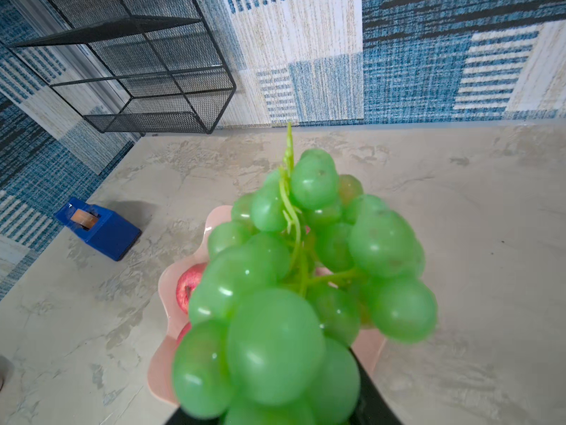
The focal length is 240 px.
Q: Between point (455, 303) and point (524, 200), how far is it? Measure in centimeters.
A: They're about 15.1 centimeters apart.
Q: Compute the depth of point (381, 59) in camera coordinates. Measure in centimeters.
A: Point (381, 59) sits about 37.2 centimeters away.
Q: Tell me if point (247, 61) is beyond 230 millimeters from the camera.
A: Yes
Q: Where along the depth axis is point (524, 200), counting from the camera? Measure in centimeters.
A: Approximately 27.8 centimeters.
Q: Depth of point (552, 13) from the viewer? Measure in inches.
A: About 10.9 inches from the camera.
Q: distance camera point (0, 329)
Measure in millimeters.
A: Its depth is about 408 millimeters.
